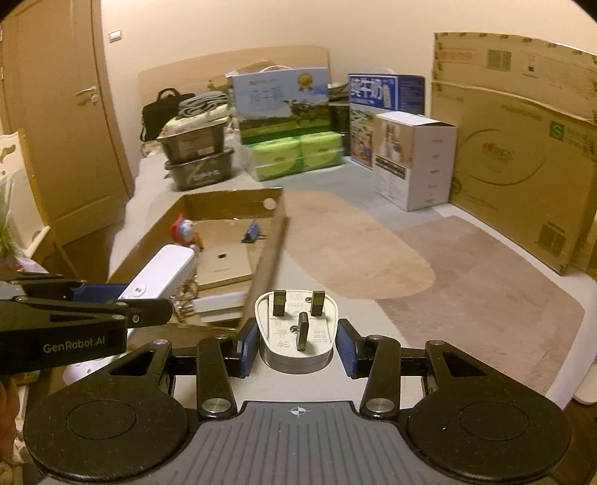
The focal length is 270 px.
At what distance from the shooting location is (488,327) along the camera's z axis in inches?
11.50

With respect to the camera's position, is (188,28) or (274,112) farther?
(188,28)

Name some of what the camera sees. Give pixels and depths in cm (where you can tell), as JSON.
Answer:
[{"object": "brown mat", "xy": [410, 269], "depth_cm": 39.9}, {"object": "white three-pin plug adapter", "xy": [294, 331], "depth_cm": 13.1}, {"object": "door", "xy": [63, 130]}]

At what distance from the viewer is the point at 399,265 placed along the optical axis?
41.0cm

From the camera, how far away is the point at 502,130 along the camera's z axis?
36.8 cm

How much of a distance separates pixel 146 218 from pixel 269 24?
1.683 metres

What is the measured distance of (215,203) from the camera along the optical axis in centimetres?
54.4

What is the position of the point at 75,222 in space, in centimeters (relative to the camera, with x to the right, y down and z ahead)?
(-165.8, -26.3, 159.1)

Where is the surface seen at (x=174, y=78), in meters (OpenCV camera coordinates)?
(-0.768, -1.118, 1.354)

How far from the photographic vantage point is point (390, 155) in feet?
1.740

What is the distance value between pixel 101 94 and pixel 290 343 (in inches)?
78.68

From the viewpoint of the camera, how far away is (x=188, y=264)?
0.211m

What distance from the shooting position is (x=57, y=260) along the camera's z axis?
1024 millimetres

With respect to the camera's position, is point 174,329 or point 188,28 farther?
point 188,28

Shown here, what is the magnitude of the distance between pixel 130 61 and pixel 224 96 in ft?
2.603

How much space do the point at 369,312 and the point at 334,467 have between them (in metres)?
0.315

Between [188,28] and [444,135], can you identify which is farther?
[188,28]

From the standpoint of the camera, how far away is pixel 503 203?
0.426 m
